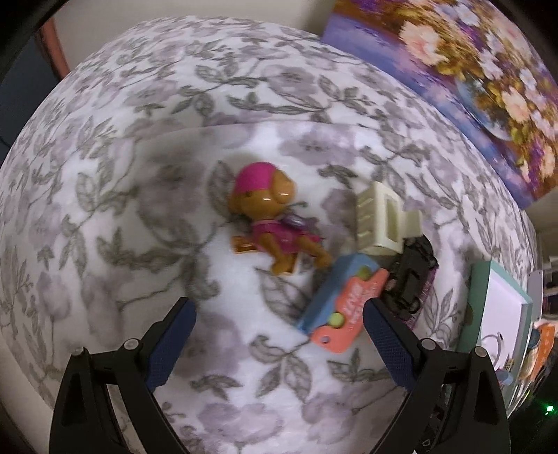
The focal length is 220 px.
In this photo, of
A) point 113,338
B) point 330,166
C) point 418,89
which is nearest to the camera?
point 113,338

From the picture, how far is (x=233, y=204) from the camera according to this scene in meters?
0.14

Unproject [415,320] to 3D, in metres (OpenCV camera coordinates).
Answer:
(0.121, 0.071, 0.151)

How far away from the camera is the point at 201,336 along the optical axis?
132 millimetres

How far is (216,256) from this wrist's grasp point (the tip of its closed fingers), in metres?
0.05

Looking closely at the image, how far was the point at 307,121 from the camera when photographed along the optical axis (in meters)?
0.17

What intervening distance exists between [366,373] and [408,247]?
10.8cm

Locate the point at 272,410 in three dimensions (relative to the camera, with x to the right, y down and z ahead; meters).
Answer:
(-0.004, 0.129, 0.125)

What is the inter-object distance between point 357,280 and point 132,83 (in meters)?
0.34

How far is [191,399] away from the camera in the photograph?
0.389 ft

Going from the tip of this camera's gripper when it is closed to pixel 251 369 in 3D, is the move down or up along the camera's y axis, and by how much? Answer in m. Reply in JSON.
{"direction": "down", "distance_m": 0.057}

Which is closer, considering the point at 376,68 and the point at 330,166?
the point at 330,166

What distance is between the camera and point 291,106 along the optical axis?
0.19 m

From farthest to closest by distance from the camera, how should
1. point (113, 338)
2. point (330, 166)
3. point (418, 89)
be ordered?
point (418, 89) > point (330, 166) > point (113, 338)

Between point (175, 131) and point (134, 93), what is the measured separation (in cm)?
12.0

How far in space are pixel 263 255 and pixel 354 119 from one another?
0.18 meters

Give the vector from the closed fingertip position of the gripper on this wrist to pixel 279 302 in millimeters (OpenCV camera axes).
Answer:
(1, 9, 16)

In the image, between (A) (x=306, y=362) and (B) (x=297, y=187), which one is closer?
(A) (x=306, y=362)

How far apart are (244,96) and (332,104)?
96mm

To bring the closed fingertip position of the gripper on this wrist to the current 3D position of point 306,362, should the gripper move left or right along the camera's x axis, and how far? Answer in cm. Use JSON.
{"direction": "right", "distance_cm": 2.1}

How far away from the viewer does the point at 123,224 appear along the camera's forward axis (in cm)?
14.0

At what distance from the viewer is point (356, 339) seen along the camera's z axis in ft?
0.48

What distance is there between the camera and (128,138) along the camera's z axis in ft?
0.50

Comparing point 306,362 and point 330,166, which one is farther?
point 330,166

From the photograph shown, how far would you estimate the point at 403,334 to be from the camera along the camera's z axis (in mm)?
74

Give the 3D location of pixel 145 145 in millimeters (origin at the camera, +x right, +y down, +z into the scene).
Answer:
(-120, -85, 153)

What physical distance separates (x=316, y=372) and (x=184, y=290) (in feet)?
0.38
